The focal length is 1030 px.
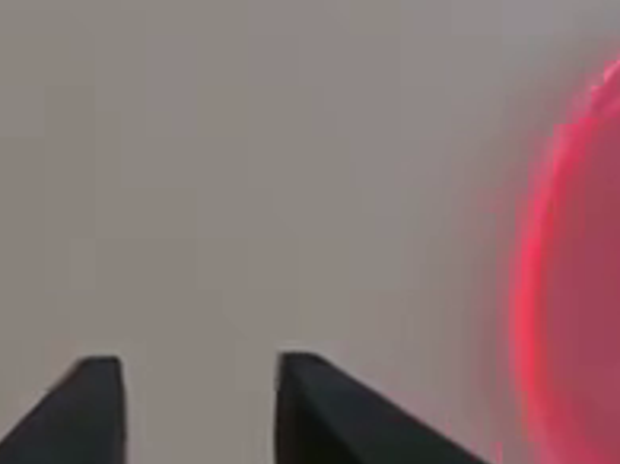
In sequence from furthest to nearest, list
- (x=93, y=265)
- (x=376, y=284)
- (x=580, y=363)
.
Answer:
(x=580, y=363)
(x=376, y=284)
(x=93, y=265)

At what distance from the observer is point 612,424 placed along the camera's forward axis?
31.8 cm

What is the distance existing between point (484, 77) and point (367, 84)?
3.9 cm

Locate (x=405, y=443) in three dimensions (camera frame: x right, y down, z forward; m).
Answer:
(0.007, 0.017, 0.087)

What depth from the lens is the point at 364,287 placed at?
0.879 ft

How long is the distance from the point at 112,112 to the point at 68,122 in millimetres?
11

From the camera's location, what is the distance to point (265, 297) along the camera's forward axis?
25.1 cm

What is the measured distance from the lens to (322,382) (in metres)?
0.101

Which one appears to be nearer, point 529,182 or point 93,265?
point 93,265

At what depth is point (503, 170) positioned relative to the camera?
293mm

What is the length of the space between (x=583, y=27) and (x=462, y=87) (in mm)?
47

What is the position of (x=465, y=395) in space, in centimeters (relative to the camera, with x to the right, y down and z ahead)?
(4.0, 4.4, 29.0)

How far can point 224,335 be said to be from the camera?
0.244m

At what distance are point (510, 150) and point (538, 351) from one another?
0.184 feet

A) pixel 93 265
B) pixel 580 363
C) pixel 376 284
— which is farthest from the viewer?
pixel 580 363

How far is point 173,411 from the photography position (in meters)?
0.237

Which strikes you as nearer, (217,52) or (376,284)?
(217,52)

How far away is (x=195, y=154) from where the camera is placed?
23.7 centimetres

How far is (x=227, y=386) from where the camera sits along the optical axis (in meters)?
0.246

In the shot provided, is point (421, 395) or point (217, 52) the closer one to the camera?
point (217, 52)

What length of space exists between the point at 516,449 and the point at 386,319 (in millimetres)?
60

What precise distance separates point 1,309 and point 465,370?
0.132 metres

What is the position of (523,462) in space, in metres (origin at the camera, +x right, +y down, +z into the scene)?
(0.057, 0.064, 0.303)
